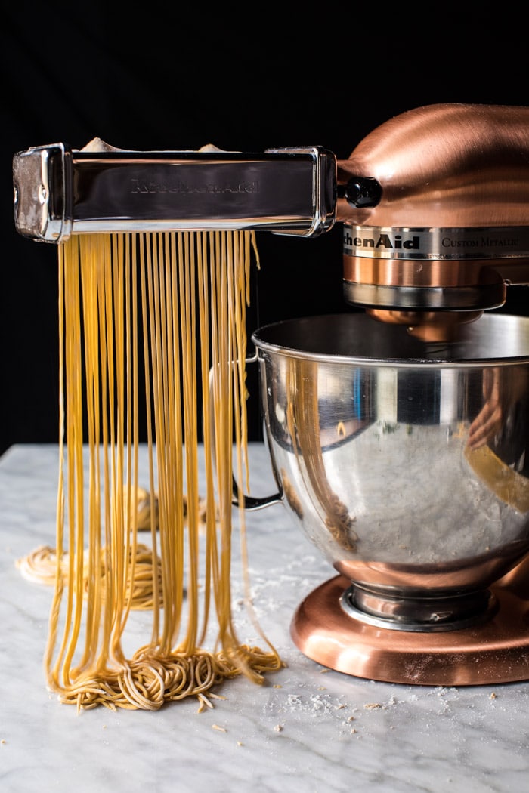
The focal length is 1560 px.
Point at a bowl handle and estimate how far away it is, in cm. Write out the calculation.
Pixel: (235, 485)
Opposite edges: (209, 369), (254, 510)
Size in pixels = √((254 − 209)² + (510 − 369)²) = 148 px
Real size ≈ 10.8 cm
Depth = focal length × real size / size in pixels = 1560 × 10.8 / 148 = 113.8 cm
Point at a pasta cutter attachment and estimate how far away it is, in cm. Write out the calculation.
Pixel: (172, 189)
Opposite edges: (15, 192), (334, 189)
Size in pixels = √((334 − 15)² + (192 − 189)²) = 319 px
Real size ≈ 19.3 cm
Depth = focal length × real size / size in pixels = 1560 × 19.3 / 319 = 94.4 cm
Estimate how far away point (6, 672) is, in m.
1.063
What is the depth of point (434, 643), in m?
1.068
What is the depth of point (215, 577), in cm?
107.6
